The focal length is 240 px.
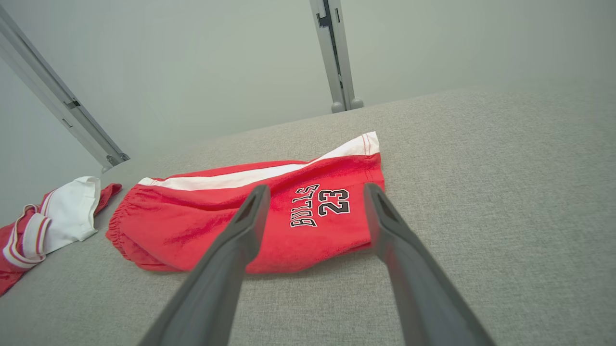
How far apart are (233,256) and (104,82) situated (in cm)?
113.3

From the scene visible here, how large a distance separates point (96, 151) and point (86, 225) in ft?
2.619

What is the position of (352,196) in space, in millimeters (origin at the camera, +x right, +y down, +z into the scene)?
(46, 26, 241)

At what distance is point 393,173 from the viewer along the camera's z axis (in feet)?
0.911

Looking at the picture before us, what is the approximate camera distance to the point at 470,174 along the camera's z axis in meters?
0.247

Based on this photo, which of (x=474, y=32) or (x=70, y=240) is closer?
(x=70, y=240)

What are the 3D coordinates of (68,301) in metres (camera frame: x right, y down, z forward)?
(-0.294, 0.160, 0.274)

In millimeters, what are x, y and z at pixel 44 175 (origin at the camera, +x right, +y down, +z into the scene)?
(-867, 13, 737)

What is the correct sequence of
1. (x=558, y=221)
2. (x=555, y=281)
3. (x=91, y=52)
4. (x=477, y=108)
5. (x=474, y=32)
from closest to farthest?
(x=555, y=281) < (x=558, y=221) < (x=477, y=108) < (x=474, y=32) < (x=91, y=52)

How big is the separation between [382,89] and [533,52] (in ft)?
1.380

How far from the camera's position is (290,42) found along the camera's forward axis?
2.348ft

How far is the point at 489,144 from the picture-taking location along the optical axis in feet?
0.898

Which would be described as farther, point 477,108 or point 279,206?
point 477,108

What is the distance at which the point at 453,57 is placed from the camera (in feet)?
2.228

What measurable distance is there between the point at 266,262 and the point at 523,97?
41.8cm

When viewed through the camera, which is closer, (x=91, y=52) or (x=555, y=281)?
(x=555, y=281)

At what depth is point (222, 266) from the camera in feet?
0.225

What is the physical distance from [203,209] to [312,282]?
151mm

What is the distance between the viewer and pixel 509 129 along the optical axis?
0.285 meters

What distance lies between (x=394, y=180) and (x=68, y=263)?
1.515 feet

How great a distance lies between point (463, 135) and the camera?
29.8 cm

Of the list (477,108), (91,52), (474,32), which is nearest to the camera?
(477,108)

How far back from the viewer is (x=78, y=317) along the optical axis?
0.254 m
